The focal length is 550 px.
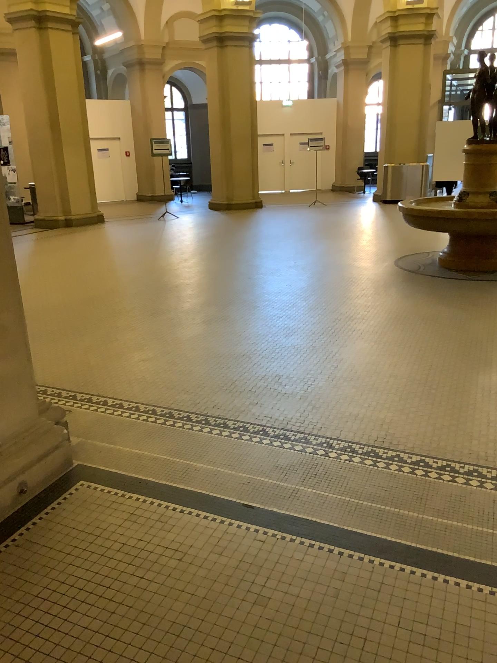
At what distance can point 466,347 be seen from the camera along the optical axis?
4266 millimetres

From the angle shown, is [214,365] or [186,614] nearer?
[186,614]

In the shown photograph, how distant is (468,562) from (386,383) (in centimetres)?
171

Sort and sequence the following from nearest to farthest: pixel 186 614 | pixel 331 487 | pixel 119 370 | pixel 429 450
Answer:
1. pixel 186 614
2. pixel 331 487
3. pixel 429 450
4. pixel 119 370

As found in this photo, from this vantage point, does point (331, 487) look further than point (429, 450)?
No

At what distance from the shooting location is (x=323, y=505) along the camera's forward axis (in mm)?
2479

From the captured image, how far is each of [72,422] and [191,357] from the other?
3.84 feet

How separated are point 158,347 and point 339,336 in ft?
4.94

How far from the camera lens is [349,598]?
6.42 feet

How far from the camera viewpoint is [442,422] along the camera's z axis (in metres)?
3.16

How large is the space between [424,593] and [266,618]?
22.6 inches

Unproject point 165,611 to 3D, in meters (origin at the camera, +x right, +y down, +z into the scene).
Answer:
(-0.29, 1.00, 1.93)

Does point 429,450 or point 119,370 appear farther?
point 119,370

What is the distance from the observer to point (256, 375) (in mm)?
3908

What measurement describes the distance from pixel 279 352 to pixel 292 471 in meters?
1.64

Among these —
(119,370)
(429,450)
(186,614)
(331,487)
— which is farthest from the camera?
(119,370)

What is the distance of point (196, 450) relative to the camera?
9.76 ft

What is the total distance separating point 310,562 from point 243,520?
37 centimetres

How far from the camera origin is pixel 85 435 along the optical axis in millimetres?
3156

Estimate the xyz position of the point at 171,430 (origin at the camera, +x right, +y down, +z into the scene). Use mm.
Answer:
(-445, 614, 3199)

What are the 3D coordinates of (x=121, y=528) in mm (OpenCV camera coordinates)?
(-539, 874, 2357)

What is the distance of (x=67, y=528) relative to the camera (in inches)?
93.3

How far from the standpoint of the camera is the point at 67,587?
6.70ft
